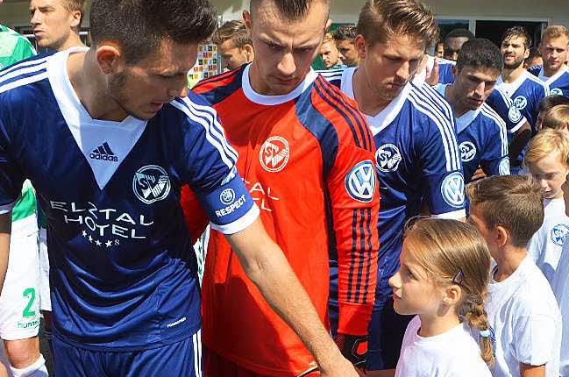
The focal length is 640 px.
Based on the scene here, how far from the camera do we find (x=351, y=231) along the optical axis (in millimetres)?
2271

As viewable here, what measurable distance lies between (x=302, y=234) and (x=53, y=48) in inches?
103

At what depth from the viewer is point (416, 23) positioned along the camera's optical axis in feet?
8.60

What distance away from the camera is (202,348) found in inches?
94.7

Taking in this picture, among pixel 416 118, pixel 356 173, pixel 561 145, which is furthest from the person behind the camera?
pixel 561 145

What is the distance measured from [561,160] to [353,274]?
4.84ft

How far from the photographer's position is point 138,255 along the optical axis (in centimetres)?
198

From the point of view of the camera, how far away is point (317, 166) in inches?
87.8

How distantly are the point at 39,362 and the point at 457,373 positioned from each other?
228cm

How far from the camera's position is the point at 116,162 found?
1.88 meters

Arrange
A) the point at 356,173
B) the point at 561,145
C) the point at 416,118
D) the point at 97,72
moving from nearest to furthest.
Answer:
the point at 97,72 → the point at 356,173 → the point at 416,118 → the point at 561,145

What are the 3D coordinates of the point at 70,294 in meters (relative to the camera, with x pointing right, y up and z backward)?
(-0.67, -0.33, -2.05)

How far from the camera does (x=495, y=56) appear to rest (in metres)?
3.78

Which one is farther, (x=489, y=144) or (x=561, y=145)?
(x=489, y=144)

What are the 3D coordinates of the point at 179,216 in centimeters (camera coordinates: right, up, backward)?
(-34, -9, -209)

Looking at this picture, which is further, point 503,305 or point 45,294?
point 45,294

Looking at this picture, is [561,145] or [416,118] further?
[561,145]

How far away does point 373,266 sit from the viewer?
231cm

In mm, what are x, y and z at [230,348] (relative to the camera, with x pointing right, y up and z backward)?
(-197, -584, -2348)

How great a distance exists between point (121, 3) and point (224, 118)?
0.71 m

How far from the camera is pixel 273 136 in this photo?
88.0 inches

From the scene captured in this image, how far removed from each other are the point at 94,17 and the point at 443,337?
4.55 feet

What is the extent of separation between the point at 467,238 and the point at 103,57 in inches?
47.5
